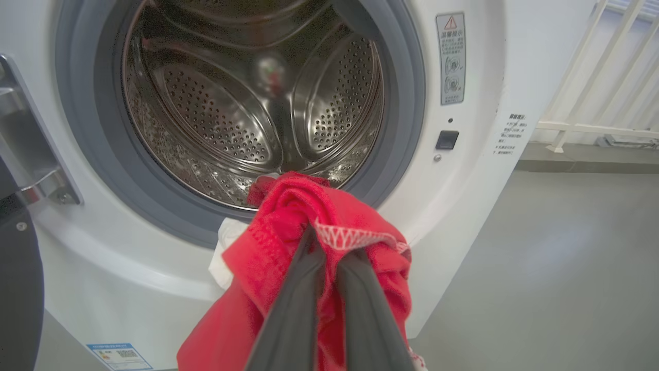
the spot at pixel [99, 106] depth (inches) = 8.0
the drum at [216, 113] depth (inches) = 21.9
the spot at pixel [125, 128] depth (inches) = 9.9
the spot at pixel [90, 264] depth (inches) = 10.4
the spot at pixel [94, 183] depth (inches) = 9.2
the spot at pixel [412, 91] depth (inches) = 9.2
